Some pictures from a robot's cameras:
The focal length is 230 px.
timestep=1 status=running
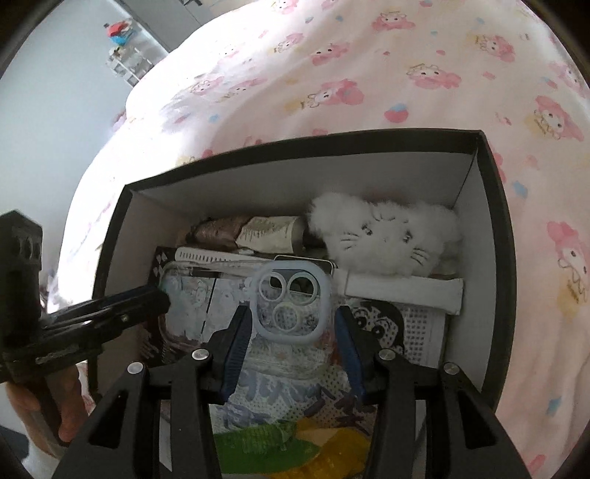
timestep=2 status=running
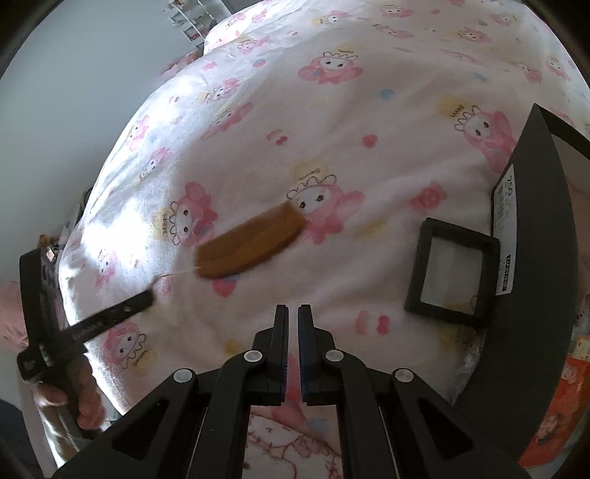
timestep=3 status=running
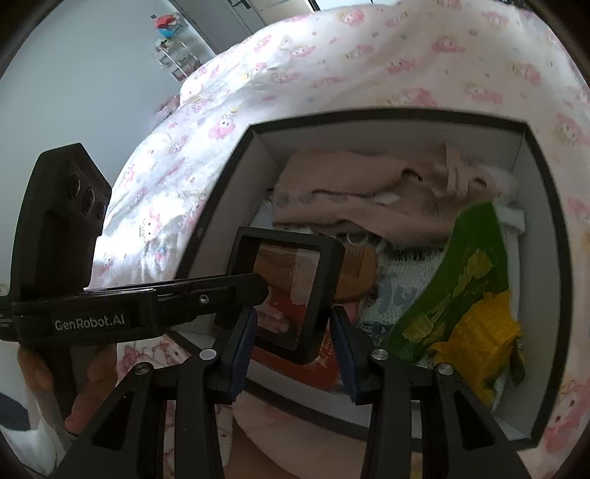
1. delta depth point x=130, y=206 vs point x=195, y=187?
approx. 11.9 cm
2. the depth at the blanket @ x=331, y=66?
approx. 42.0 cm
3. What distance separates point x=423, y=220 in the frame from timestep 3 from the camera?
approx. 15.3 cm
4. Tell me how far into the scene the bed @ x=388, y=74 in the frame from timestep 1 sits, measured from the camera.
approx. 21.9 cm
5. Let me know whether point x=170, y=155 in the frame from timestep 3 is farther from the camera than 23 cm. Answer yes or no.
yes
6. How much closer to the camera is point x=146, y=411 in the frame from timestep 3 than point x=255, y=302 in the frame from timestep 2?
15.1 cm
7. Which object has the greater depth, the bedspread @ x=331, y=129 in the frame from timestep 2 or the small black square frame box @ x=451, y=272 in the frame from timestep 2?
the bedspread
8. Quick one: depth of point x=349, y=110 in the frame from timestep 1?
approx. 22.1 cm
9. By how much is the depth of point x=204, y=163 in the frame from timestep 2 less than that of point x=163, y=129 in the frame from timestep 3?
33.5 cm
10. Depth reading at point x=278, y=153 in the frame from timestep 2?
approx. 23.1 cm
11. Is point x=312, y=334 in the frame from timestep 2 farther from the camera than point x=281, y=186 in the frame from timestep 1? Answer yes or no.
no
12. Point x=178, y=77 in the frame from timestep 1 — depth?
approx. 49.9 cm
